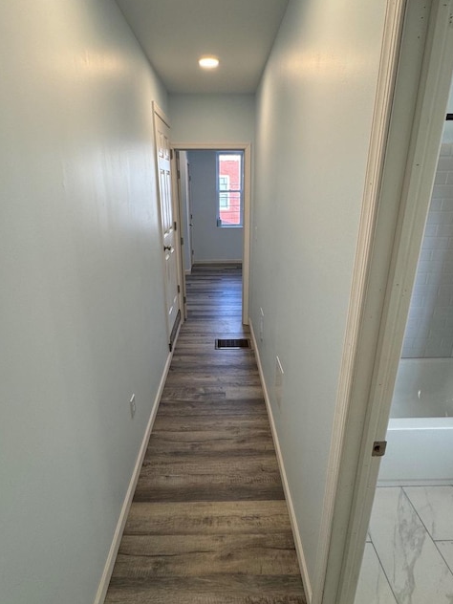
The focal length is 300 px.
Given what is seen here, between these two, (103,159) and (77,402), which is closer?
(77,402)

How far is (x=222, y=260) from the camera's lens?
22.4ft

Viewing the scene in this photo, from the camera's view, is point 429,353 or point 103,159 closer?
point 103,159

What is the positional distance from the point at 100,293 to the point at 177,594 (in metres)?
1.34

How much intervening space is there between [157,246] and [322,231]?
5.83 feet

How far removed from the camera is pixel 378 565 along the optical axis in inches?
56.8

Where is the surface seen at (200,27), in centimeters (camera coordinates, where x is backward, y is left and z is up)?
(-177, 16, 165)

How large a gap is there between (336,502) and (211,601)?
2.70 feet

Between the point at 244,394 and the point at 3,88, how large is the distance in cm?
243

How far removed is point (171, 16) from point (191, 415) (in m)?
2.60

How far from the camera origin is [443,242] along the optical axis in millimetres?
2165

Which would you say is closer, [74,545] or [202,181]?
[74,545]

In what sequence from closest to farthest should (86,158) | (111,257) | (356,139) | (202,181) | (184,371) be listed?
(356,139) → (86,158) → (111,257) → (184,371) → (202,181)

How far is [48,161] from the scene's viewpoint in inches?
35.9

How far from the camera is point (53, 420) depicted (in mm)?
956

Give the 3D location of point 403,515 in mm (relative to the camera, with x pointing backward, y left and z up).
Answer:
(-1654, -944, -1133)

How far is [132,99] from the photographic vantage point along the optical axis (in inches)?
72.1

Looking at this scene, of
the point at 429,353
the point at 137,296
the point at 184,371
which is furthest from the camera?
the point at 184,371

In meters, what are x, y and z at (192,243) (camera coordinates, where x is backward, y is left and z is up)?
(-6.53, 0.74, 1.29)

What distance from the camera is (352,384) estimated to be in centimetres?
85

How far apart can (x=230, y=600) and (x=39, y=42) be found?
7.07 ft

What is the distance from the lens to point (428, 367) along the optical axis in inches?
93.7

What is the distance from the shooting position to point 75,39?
109cm
